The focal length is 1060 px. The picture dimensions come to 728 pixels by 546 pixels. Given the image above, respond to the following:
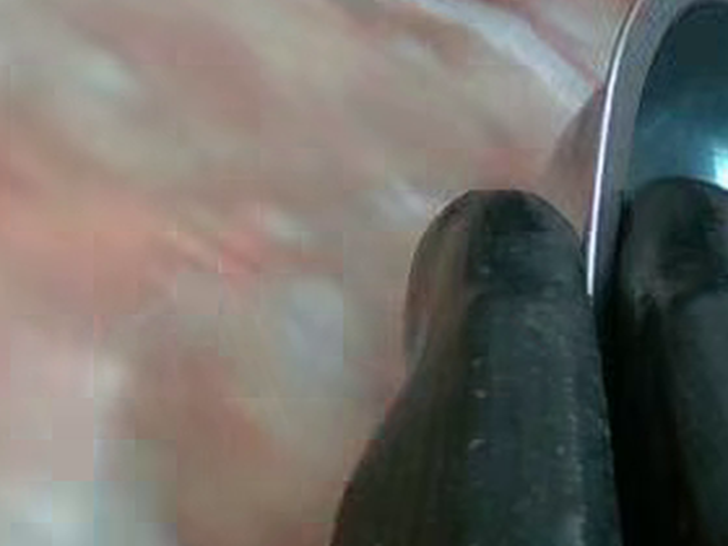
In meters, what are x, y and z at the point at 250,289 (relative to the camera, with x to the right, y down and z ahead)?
(-0.026, 0.004, 0.260)

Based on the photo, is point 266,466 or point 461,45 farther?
point 461,45

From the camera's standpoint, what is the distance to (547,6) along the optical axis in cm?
51.3

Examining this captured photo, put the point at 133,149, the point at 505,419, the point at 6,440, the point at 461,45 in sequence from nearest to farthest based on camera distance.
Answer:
the point at 505,419 → the point at 6,440 → the point at 133,149 → the point at 461,45

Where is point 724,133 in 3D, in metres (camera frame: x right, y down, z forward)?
(0.066, -0.025, 0.185)

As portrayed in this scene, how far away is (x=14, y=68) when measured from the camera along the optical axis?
270 millimetres

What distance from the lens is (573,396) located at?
2.54 inches

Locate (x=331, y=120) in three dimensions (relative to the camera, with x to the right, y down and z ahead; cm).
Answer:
(-1.0, -4.7, 33.0)

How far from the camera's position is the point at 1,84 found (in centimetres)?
26.4

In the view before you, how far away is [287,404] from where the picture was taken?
241 mm

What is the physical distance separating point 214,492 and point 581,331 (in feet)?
0.507

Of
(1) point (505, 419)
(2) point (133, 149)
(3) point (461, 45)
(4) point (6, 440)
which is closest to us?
(1) point (505, 419)

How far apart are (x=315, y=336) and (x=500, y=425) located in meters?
0.200

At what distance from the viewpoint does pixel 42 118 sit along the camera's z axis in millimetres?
263

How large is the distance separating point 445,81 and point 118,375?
0.683 ft

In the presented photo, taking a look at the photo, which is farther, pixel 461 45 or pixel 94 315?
pixel 461 45

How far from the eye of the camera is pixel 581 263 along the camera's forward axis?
83 millimetres

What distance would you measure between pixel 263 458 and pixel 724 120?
0.117 m

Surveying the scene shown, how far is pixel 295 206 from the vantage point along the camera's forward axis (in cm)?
29.1

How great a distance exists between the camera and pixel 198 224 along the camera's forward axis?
26.6cm

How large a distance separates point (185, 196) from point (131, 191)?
0.014m

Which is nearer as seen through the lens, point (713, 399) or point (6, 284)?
point (713, 399)

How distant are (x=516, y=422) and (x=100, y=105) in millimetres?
235
